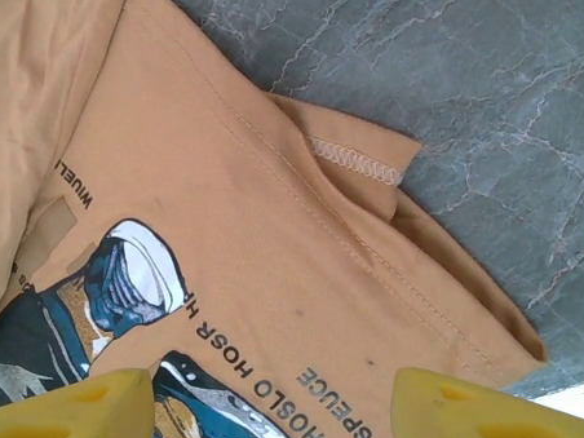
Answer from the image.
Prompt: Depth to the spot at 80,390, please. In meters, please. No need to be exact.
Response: Close to 0.08m.

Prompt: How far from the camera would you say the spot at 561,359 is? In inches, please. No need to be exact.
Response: Approximately 7in.

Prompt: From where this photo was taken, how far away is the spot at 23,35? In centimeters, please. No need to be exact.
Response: Approximately 22cm.

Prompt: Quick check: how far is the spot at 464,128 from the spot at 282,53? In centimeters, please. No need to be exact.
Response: approx 7cm

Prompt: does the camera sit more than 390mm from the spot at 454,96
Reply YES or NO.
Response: NO

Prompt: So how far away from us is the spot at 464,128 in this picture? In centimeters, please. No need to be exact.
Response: Looks like 18cm.

